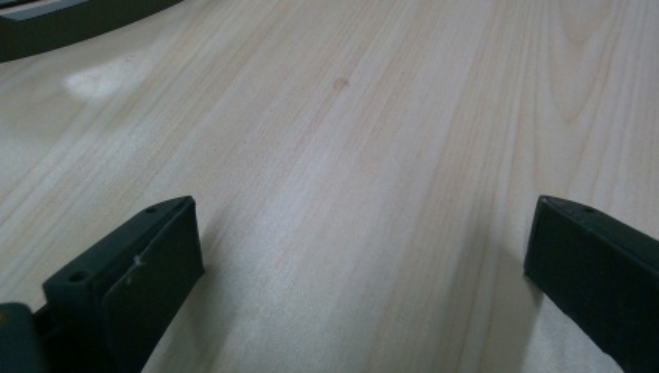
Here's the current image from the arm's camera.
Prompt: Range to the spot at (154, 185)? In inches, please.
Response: 4.4 inches

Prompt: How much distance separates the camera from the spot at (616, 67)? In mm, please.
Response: 135 millimetres

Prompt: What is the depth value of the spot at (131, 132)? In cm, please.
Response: 12.1 centimetres

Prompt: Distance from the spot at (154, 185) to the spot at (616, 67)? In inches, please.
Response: 7.2 inches

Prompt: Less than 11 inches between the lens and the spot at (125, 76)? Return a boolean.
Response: True

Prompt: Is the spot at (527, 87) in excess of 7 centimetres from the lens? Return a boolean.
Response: True

